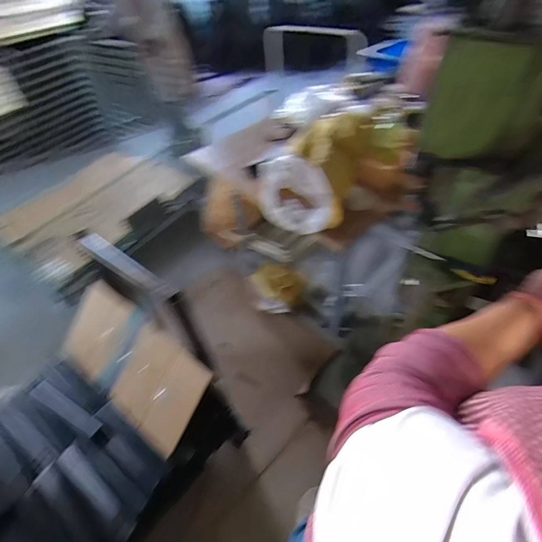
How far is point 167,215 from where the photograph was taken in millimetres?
2007

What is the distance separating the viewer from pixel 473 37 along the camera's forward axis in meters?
0.297

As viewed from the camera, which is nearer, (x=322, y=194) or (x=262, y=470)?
(x=322, y=194)

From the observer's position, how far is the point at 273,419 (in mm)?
1396

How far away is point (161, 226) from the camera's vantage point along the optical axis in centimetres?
201.9

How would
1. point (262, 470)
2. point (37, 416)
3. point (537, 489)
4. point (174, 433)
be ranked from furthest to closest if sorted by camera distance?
point (262, 470)
point (37, 416)
point (174, 433)
point (537, 489)

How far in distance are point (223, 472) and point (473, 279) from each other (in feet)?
3.918

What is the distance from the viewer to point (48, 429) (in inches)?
42.13

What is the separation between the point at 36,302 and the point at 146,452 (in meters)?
0.937

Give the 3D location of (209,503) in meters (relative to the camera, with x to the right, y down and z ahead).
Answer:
(-0.246, 0.925, 1.311)

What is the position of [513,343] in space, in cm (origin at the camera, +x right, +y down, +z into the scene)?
(26.3, 7.9, 35.8)

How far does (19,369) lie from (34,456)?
465mm

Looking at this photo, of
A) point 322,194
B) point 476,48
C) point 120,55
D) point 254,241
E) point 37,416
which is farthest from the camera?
point 120,55

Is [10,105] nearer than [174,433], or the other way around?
[174,433]

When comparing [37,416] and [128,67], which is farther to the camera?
[128,67]

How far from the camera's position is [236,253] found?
1.999 meters

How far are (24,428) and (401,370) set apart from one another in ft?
4.222

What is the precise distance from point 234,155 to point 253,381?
39.89 inches

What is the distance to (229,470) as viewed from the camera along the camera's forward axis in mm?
1352

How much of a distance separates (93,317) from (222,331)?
55.0 cm

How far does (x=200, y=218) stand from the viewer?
1931mm

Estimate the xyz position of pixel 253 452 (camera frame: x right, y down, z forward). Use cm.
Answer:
(-7.1, 72.1, 131.2)

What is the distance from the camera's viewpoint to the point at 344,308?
160.7 centimetres
